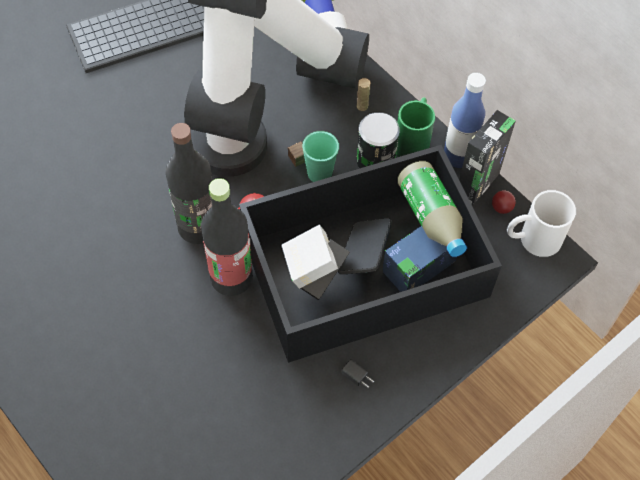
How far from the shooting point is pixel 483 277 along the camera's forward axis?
1.703 meters

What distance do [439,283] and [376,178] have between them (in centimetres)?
24.9

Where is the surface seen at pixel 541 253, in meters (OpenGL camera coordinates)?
(0.401, -0.024, -1.824)

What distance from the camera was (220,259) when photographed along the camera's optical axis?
1669 mm

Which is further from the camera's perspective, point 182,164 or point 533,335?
point 533,335

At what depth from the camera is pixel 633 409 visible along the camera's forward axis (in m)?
2.482

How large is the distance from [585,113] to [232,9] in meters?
0.827

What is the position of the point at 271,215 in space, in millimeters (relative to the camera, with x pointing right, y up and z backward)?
(-86, 44, -1791)

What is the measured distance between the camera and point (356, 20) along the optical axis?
2.615 meters

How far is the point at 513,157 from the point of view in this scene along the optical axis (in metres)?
2.401

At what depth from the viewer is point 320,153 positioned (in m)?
1.898

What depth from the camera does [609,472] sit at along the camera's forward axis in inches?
94.64

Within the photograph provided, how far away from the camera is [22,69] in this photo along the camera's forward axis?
2028 mm

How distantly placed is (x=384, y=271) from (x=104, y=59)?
0.727 meters

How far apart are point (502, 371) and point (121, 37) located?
48.56 inches

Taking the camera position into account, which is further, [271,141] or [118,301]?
[271,141]

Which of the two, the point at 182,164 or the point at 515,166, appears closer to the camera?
the point at 182,164

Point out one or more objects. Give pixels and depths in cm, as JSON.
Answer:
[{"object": "cup", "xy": [320, 151], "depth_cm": 189.3}, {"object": "charger", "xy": [355, 373], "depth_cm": 169.4}]
